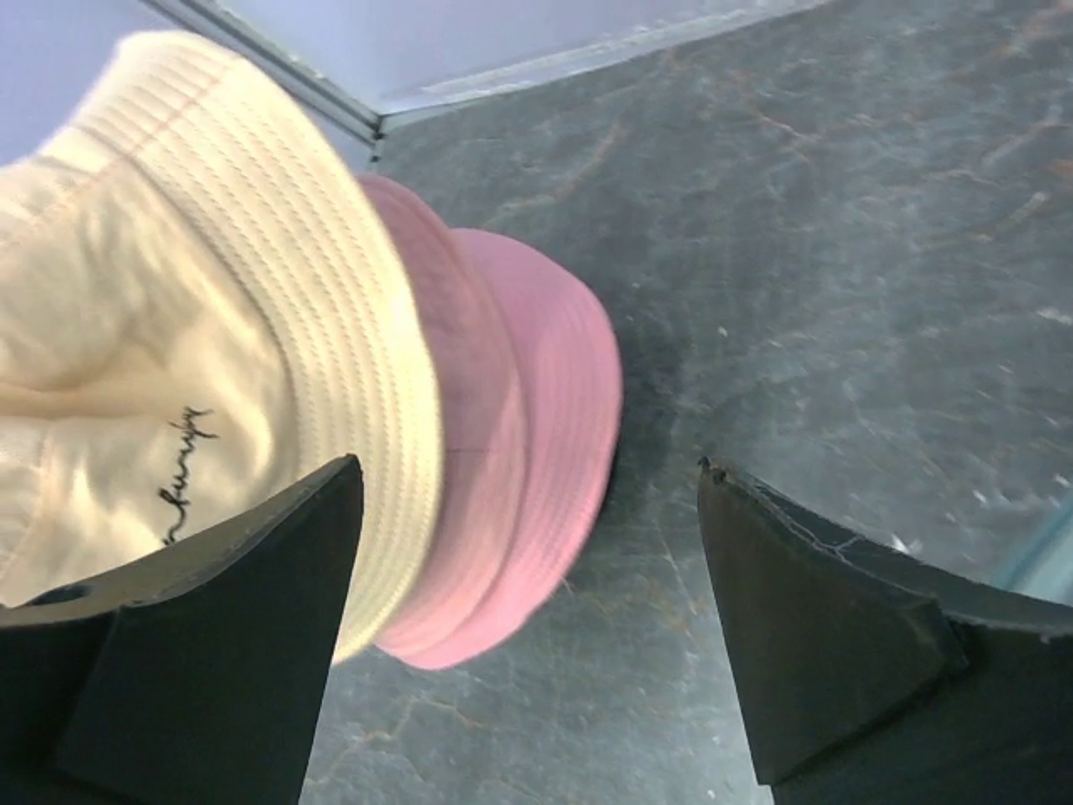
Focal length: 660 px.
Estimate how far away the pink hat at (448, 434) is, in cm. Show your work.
Physical size ≈ 19.8 cm
Endpoints: (440, 220), (456, 626)
Size in the image = √((456 - 440)² + (626 - 220)²) = 406 px
Distance from the camera = focal length · physical size / size in the image = 660 · 19.8 / 406 = 32.2 cm
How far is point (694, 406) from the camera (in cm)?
40.9
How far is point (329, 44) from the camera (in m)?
0.667
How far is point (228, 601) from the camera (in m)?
0.084
